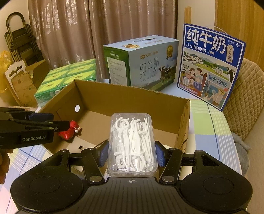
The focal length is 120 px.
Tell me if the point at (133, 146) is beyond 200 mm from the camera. No
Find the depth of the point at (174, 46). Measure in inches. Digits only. 16.0
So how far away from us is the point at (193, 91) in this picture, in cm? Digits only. 45.1
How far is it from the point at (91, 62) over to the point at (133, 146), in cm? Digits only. 52.7
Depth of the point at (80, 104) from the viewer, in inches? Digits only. 15.9
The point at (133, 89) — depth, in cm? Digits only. 28.7
